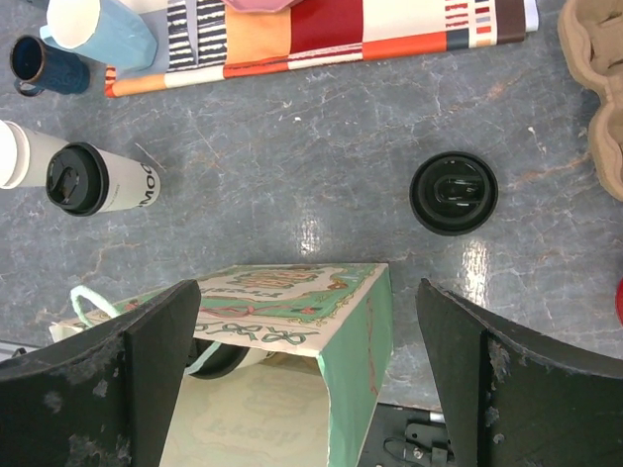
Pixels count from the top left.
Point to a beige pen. No beige pen visible.
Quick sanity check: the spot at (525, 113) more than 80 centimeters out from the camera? No.
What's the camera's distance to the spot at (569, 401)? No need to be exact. 6 centimeters.
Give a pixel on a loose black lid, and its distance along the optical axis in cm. (454, 193), 40 centimeters
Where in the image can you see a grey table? (294, 163)
